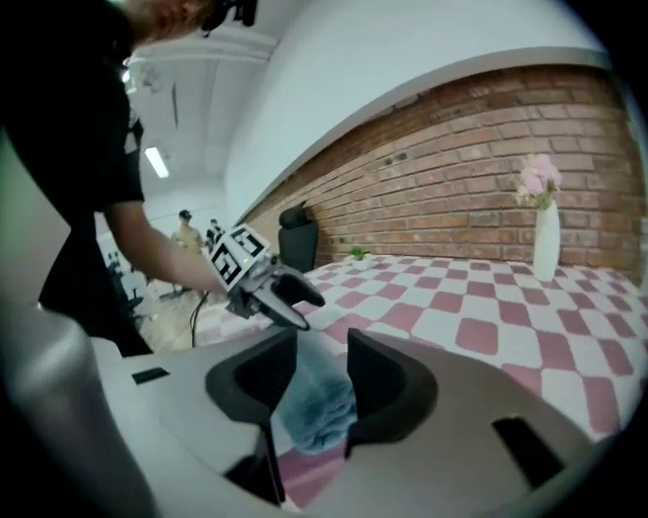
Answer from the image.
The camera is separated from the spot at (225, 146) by 2.46 m.
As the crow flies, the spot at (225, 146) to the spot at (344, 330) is 3.94 m.
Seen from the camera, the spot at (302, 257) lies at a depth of 1.06 m.
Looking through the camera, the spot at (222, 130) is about 1.97 m away.
